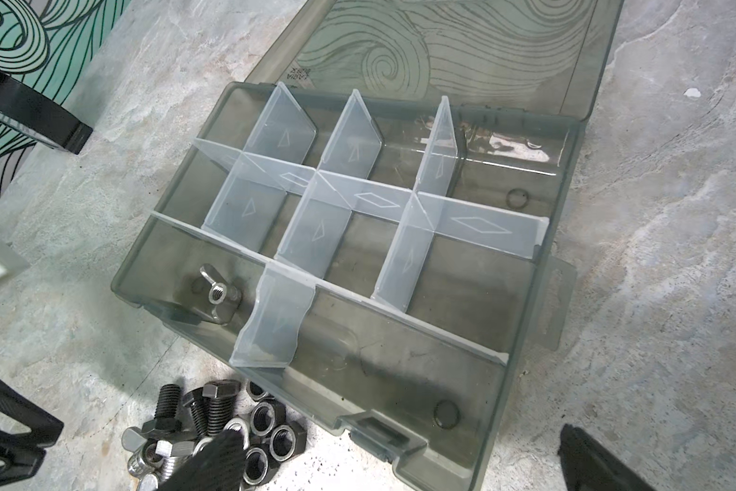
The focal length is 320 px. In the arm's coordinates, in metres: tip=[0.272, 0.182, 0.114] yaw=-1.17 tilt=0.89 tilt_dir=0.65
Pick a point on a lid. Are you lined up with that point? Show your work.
Lid: at (510, 46)
Where the gripper would land if lowered vertically: (449, 424)
Gap right in the image ≈ 0.070 m
Gap up in the image ≈ 0.269 m
Image right, in the arm's axes = (cos(yaw), sin(yaw)) = (cos(-1.17), sin(-1.17)) = (0.390, -0.921)
Image up, in the arm's axes = (-sin(yaw), cos(yaw)) = (0.921, 0.390)
Move = gap right · image right + gap up · image up = 0.070 · (0.390, -0.921) + 0.269 · (0.921, 0.390) = (0.275, 0.040) m
Target = tip + move = (0.272, 0.182) + (0.275, 0.040) = (0.547, 0.222) m
Length of the move = √(0.275² + 0.040²) = 0.278 m
Lined up (within 0.02 m)? 0.278 ≥ 0.02, so no
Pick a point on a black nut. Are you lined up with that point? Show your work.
Black nut: at (289, 434)
Where the gripper would land if lowered vertically: (449, 424)
Gap right in the image ≈ -0.110 m
Gap up in the image ≈ -0.008 m
Image right, in the arm's axes = (cos(yaw), sin(yaw)) = (cos(-1.17), sin(-1.17)) = (0.390, -0.921)
Image up, in the arm's axes = (-sin(yaw), cos(yaw)) = (0.921, 0.390)
Move = gap right · image right + gap up · image up = -0.110 · (0.390, -0.921) + (-0.008) · (0.921, 0.390) = (-0.050, 0.098) m
Target = tip + move = (0.272, 0.182) + (-0.050, 0.098) = (0.222, 0.280) m
Length of the move = √((-0.050)² + 0.098²) = 0.110 m
Lined up (within 0.02 m)? 0.110 ≥ 0.02, so no
